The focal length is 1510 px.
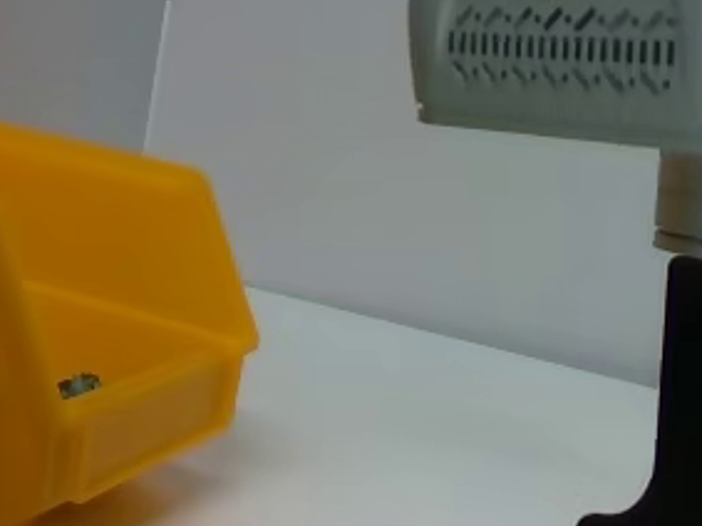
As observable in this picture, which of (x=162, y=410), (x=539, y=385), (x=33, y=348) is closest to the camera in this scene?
(x=33, y=348)

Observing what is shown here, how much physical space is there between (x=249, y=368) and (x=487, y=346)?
180mm

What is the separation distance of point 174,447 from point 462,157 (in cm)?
39.4

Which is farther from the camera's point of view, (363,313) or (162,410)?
(363,313)

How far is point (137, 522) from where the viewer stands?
55.4 centimetres

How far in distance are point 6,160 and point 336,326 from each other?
31.6cm

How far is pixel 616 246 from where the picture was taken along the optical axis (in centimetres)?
87.8

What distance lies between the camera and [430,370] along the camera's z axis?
0.825 metres

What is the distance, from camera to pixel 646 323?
88.0 centimetres

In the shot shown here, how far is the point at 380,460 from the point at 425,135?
0.283 metres

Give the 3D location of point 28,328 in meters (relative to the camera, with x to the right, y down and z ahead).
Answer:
(-0.097, 0.020, 0.460)

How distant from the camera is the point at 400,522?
0.598 m

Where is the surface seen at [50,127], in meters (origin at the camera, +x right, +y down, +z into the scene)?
(-0.166, -0.075, 0.836)

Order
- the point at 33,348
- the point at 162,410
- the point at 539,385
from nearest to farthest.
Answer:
the point at 33,348
the point at 162,410
the point at 539,385

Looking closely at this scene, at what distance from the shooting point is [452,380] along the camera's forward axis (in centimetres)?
81.0

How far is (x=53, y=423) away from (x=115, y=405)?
0.031 meters

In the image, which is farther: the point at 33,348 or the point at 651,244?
the point at 651,244

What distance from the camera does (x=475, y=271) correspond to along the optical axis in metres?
0.904

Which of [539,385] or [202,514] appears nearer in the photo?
[202,514]

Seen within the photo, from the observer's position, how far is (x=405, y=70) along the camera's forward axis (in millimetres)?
896

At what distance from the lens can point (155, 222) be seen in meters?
0.585

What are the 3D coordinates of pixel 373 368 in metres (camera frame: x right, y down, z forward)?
(0.012, 0.056, 0.811)

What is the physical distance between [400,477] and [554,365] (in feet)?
0.830
